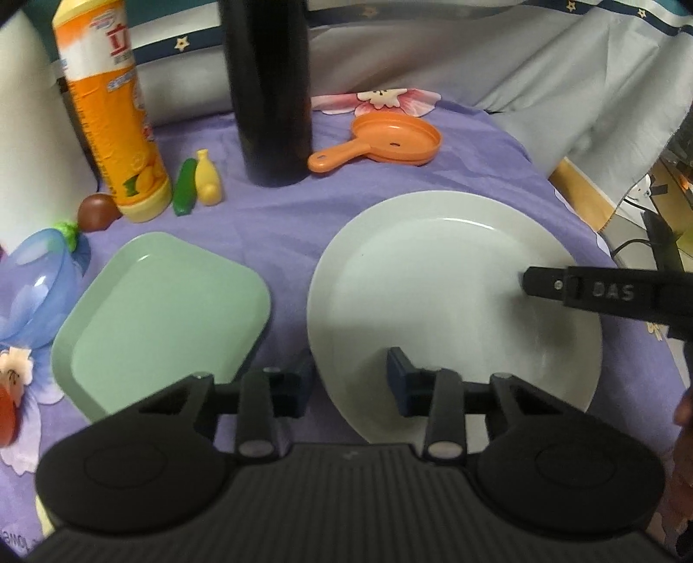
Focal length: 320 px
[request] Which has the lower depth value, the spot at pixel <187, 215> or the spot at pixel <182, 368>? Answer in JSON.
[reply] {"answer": "spot at pixel <182, 368>"}
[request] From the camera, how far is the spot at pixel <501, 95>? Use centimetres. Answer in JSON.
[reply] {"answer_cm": 36.8}
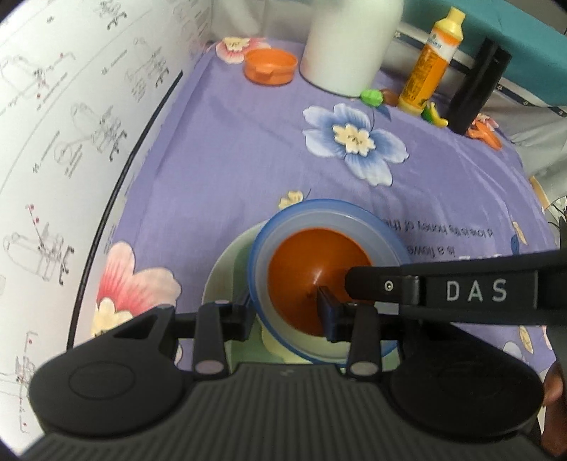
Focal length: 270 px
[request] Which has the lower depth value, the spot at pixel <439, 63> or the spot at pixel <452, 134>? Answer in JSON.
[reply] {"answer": "spot at pixel <439, 63>"}
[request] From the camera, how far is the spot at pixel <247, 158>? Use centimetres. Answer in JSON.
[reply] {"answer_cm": 30.0}
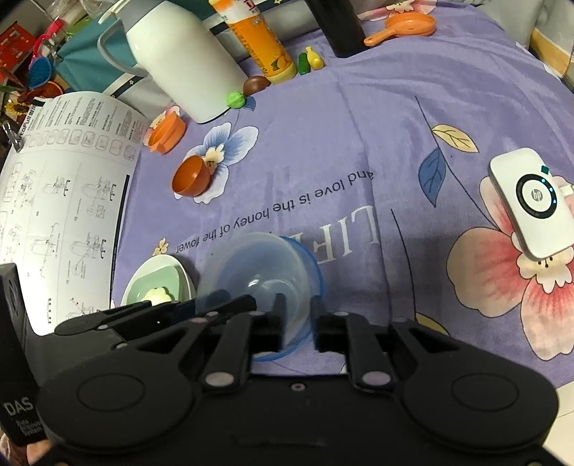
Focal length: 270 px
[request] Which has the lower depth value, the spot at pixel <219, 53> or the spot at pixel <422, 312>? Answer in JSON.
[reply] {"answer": "spot at pixel <422, 312>"}
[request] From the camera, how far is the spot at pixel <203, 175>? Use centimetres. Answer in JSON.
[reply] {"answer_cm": 35.4}
